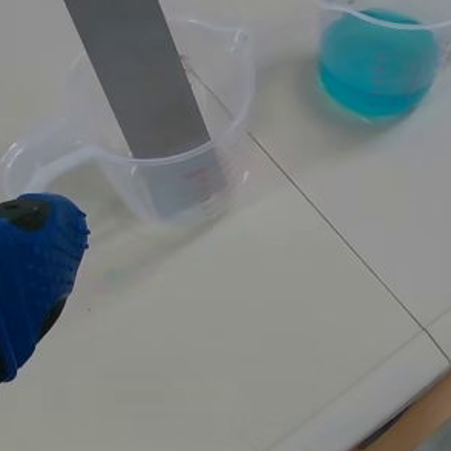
**Question:** What width must the gripper clear to close on the blue solution? [inches] Number only.
**Answer:** 2.8

**Question:** Estimate the distance from the camera to the blue solution. [inches] Number only.
**Answer:** 13.8

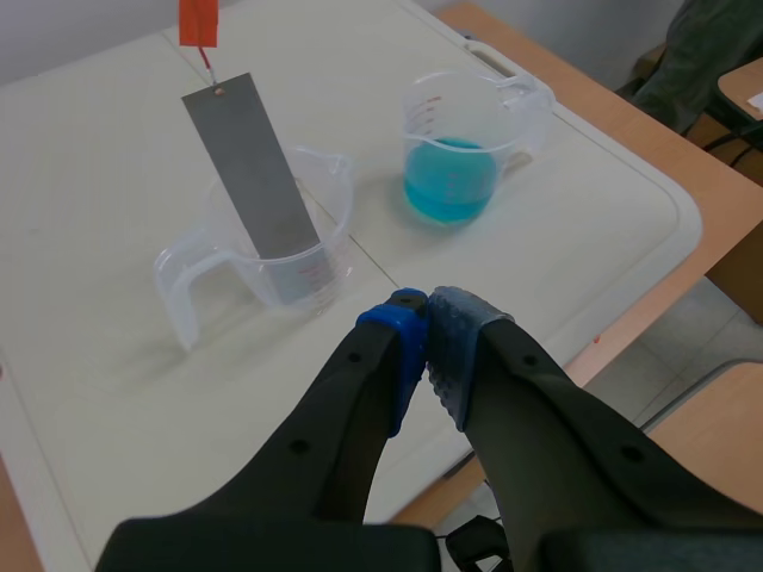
**Question:** Estimate the distance from the camera to the blue solution. [inches] Number only.
**Answer:** 13.8

